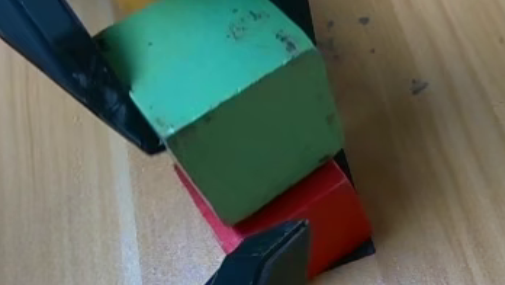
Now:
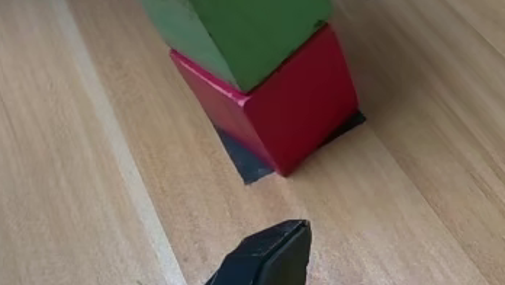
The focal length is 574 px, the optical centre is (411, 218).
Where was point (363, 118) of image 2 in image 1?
[372, 248]
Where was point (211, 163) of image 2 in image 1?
[207, 257]
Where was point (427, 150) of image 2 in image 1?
out of view
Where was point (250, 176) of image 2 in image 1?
out of view
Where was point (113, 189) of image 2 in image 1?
[109, 262]
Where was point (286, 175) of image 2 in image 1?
out of view
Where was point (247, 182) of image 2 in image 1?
out of view
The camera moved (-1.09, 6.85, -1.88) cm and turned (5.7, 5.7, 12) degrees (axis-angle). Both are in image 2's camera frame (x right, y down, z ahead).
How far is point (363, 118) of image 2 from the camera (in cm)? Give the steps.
In image 1: (372, 248)
Lens distortion: small
With the camera's turn undone = (372, 248) rotated by (-5.7, -5.7, -12) degrees = (327, 320)
Shift in y = 320 - 118 = 202 px
Pixels from centre = 320 - 218 = 102 px
Depth = (focal length × move down - pixels from centre × move ahead) / shift = (574 × 6.85 - 102 × (-1.88)) / 202 = (3931.9 - (-191.76)) / 202 = 4123.66 / 202 = 20.4 cm
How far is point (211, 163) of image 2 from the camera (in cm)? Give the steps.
In image 1: (207, 257)
Lens distortion: small
With the camera's turn undone = (207, 257) rotated by (-5.7, -5.7, -12) degrees = (156, 368)
Shift in y = 368 - 163 = 205 px
Pixels from centre = 368 - 218 = 150 px
Depth = (focal length × move down - pixels from centre × move ahead) / shift = (574 × 6.85 - 150 × (-1.88)) / 205 = (3931.9 - (-282)) / 205 = 4213.9 / 205 = 20.6 cm
